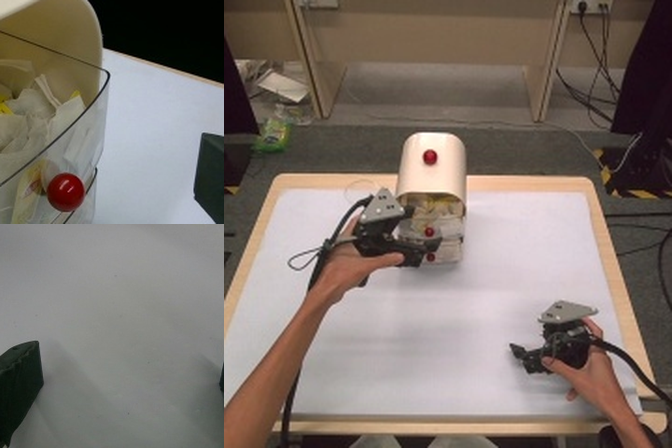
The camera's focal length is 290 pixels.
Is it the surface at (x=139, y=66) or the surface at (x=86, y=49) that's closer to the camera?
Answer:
surface at (x=86, y=49)
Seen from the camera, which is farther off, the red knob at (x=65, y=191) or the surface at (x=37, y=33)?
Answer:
surface at (x=37, y=33)
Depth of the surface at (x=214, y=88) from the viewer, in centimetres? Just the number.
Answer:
45.5
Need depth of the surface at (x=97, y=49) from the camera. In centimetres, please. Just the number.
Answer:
15.3
